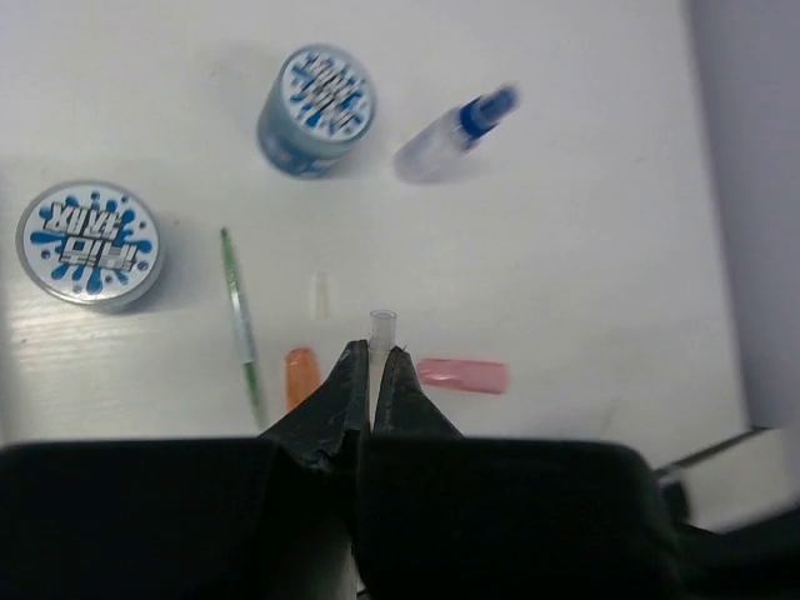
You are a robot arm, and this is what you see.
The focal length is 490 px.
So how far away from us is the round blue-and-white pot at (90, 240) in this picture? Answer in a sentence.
Measured from the camera, the round blue-and-white pot at (90, 240) is 0.240 m away.
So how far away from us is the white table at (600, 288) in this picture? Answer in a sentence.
Measured from the camera, the white table at (600, 288) is 0.492 m away.
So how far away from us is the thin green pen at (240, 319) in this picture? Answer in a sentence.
Measured from the camera, the thin green pen at (240, 319) is 0.335 m away.
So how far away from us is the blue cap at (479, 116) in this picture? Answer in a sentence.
Measured from the camera, the blue cap at (479, 116) is 0.308 m away.
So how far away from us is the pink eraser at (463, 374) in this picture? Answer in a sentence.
Measured from the camera, the pink eraser at (463, 374) is 0.401 m away.
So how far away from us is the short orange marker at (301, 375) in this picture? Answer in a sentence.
Measured from the camera, the short orange marker at (301, 375) is 0.342 m away.
